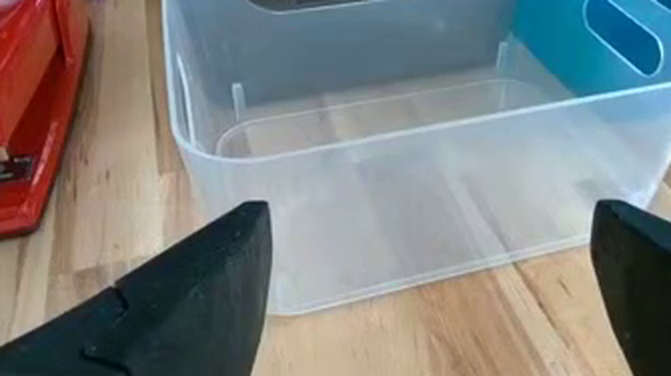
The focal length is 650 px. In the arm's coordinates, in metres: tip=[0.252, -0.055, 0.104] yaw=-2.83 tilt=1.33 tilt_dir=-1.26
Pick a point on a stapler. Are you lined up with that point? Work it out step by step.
Stapler: pixel (1, 87)
Where the gripper would land if it went straight down: below the picture
Error right in the picture ≈ -0.171 m
Error up in the picture ≈ 0.151 m
Picture right, in the arm's axes = (cos(yaw), sin(yaw)) = (cos(-2.83), sin(-2.83)) = (-0.952, -0.307)
Picture up, in the arm's axes = (-sin(yaw), cos(yaw)) = (0.307, -0.952)
Move = error right * picture right + error up * picture up = -0.171 * (-0.952, -0.307) + 0.151 * (0.307, -0.952) = (0.209, -0.091) m
Target = tip + move = (0.252, -0.055) + (0.209, -0.091) = (0.461, -0.146) m
Length of the move = sqrt(0.209^2 + (-0.091)^2) = 0.228 m
Lined up (within 0.02 m)? 0.228 >= 0.02, so no
